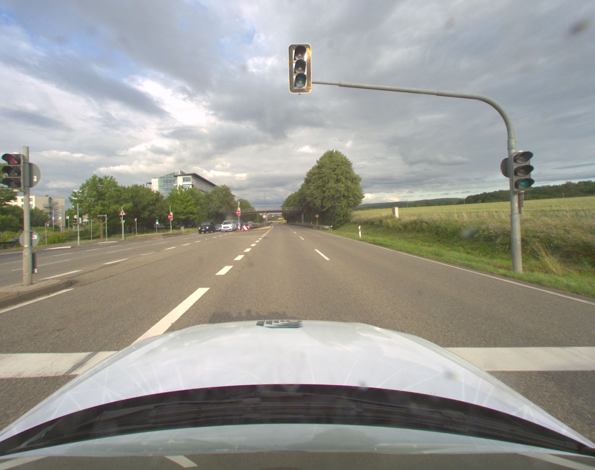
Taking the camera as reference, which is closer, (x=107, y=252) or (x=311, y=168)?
(x=107, y=252)

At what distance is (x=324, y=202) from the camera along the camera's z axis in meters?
46.1

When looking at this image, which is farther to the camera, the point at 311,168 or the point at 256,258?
the point at 311,168

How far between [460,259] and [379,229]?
1917 cm

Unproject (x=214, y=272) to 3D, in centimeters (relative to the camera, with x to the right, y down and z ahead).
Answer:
(-250, 111, 837)

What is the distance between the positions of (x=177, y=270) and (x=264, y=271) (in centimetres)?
289

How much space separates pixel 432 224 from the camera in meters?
20.4

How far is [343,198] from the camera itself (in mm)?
44628

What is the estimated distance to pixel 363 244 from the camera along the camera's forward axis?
17.5m

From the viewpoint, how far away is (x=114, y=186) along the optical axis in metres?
44.4

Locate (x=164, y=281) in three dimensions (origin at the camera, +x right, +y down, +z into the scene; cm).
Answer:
(-354, 122, 729)

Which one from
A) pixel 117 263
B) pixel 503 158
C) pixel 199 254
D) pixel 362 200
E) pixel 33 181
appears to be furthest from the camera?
pixel 362 200

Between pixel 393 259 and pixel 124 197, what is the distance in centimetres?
4769

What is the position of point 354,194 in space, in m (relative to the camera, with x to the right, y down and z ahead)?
(8.97, -6.45, 45.71)

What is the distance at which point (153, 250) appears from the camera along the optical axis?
1648 cm

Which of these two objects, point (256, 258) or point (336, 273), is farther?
point (256, 258)

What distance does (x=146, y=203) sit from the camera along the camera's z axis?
5168 centimetres

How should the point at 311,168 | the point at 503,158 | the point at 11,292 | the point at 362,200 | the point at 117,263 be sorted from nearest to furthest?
the point at 11,292 < the point at 503,158 < the point at 117,263 < the point at 362,200 < the point at 311,168

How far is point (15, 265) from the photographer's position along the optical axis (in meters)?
12.3

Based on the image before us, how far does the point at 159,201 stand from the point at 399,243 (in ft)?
176

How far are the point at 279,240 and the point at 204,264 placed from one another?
37.3ft

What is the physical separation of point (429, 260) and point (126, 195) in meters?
48.8

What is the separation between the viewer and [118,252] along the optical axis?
1654cm
